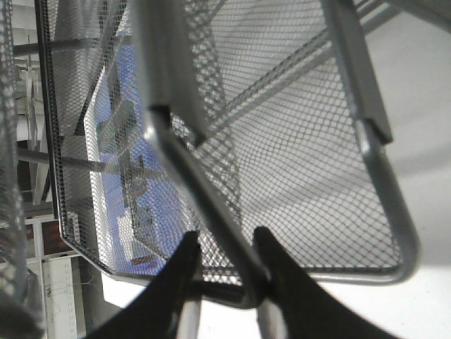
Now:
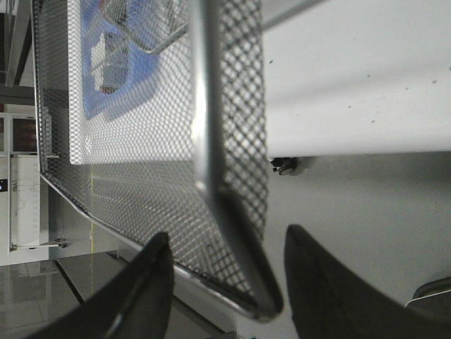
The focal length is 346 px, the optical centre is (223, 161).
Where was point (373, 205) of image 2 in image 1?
hidden
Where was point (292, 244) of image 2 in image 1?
on the gripper
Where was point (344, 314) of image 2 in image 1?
on the gripper
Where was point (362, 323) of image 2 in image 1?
on the gripper
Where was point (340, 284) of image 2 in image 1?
on the gripper
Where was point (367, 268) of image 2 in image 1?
out of view
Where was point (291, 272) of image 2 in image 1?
on the gripper
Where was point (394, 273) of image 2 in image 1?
out of view
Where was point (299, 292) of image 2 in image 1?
on the gripper
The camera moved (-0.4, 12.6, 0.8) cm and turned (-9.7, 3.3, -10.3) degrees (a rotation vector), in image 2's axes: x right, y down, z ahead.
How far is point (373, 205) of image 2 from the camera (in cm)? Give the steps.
Same point in image 1: hidden, so can't triangulate
Depth by eye ≈ 100.6 cm
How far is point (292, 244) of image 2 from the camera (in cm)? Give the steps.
Same point in image 1: it moves with the camera, so can't triangulate
Depth by eye ≈ 10.0 cm
